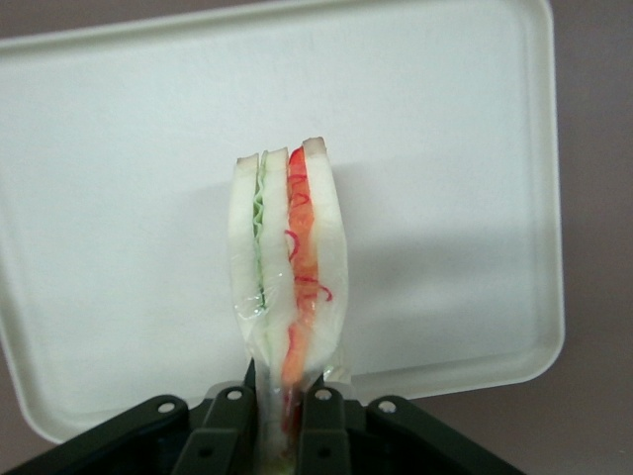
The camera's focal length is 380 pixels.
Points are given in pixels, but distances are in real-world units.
Q1. Please compute the straight-line distance between the point at x=107, y=111 and the point at x=202, y=42.
A1. approx. 0.076 m

Q2. Give me the depth of the point at x=571, y=74.
A2. approx. 0.250 m

Q3. Find the distance between the point at x=107, y=111 and the camera.
A3. approx. 0.246 m

Q4. how far is it the point at x=591, y=155 to the point at x=472, y=301
A4. approx. 0.127 m

Q5. Estimate depth: the point at x=472, y=301.
A5. approx. 0.272 m

Q6. Determine whether the point at x=43, y=185 is positioned at a distance of less than 0.1 m from the camera.
A6. no

Q7. What distance is the point at x=202, y=42 from the camera at?
A7. approx. 0.241 m

Q8. what depth is the point at x=591, y=155 at
A8. approx. 0.259 m

